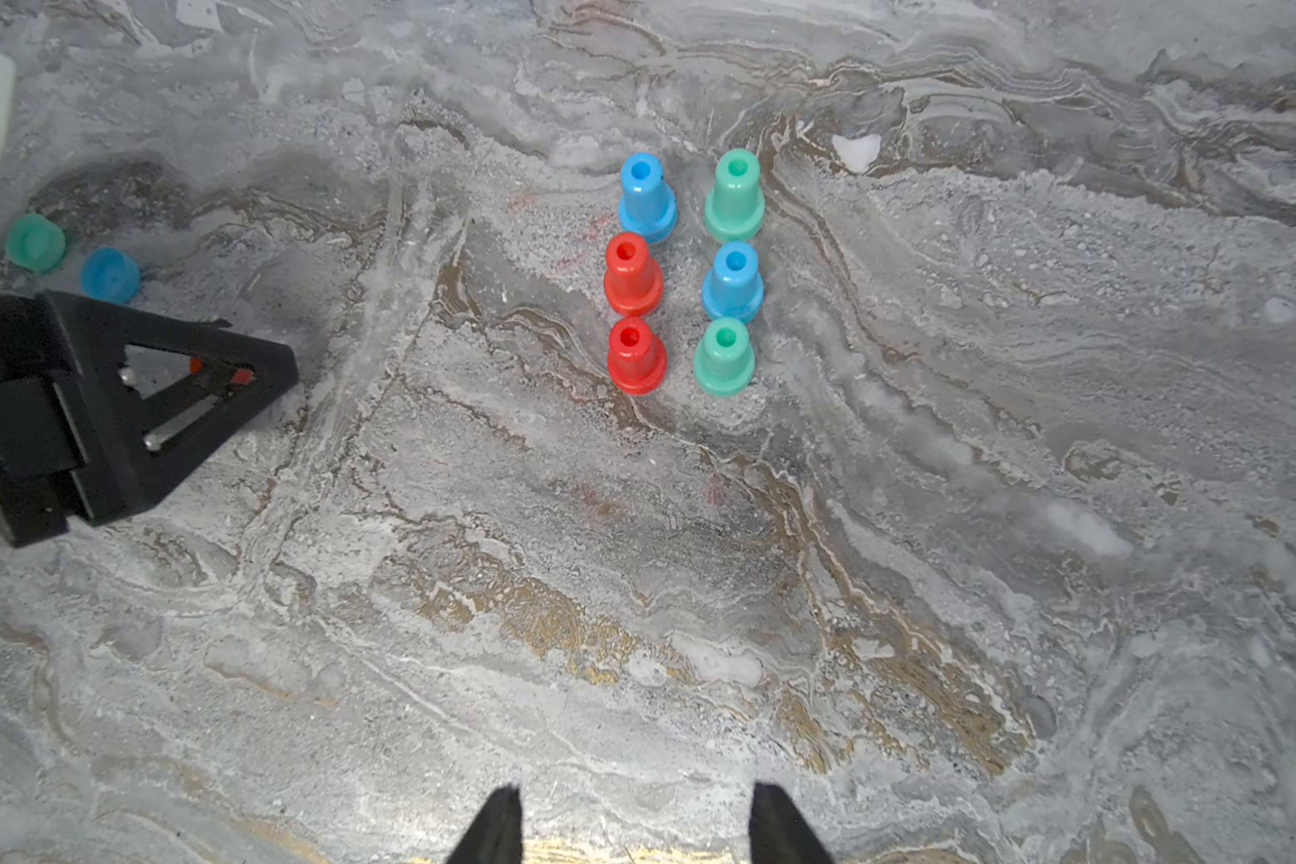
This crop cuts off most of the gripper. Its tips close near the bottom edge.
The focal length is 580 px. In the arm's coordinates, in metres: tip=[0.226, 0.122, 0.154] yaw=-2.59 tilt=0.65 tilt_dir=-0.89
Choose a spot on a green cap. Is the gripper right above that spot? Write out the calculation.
Green cap: pixel (35, 242)
Spot straight below the gripper: (677, 692)
Gap right in the picture ≈ -0.327 m
Gap up in the picture ≈ 0.200 m
Picture right, in the arm's axes = (cos(yaw), sin(yaw)) = (cos(-2.59), sin(-2.59)) = (-0.852, -0.524)
Picture up, in the arm's axes = (-sin(yaw), cos(yaw)) = (0.524, -0.852)
Move = gap right × picture right + gap up × picture up = -0.327 × (-0.852, -0.524) + 0.200 × (0.524, -0.852) = (0.383, 0.001) m
Goal = tip + move = (0.226, 0.122) + (0.383, 0.001) = (0.609, 0.123) m
Distance to move = √(0.383² + 0.001²) = 0.383 m
Lined up (within 0.02 m)? 0.383 ≥ 0.02, so no
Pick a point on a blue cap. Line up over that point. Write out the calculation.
Blue cap: pixel (109, 273)
Spot straight below the gripper: (677, 692)
Gap right in the picture ≈ -0.282 m
Gap up in the picture ≈ 0.182 m
Picture right, in the arm's axes = (cos(yaw), sin(yaw)) = (cos(-2.59), sin(-2.59)) = (-0.852, -0.524)
Picture up, in the arm's axes = (-sin(yaw), cos(yaw)) = (0.524, -0.852)
Move = gap right × picture right + gap up × picture up = -0.282 × (-0.852, -0.524) + 0.182 × (0.524, -0.852) = (0.336, -0.007) m
Goal = tip + move = (0.226, 0.122) + (0.336, -0.007) = (0.562, 0.115) m
Distance to move = √(0.336² + (-0.007)²) = 0.336 m
Lined up before the move (within 0.02 m)? 0.336 ≥ 0.02, so no
